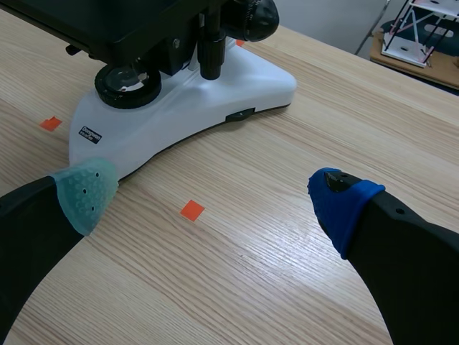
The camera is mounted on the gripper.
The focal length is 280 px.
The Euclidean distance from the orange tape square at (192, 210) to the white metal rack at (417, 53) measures one hundred eight centimetres.
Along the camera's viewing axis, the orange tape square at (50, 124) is thirty-four centimetres out.
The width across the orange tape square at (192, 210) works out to two centimetres.
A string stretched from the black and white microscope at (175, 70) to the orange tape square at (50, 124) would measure eighteen centimetres.
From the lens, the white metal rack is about ninety-nine centimetres away.
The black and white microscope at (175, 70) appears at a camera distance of thirty centimetres.
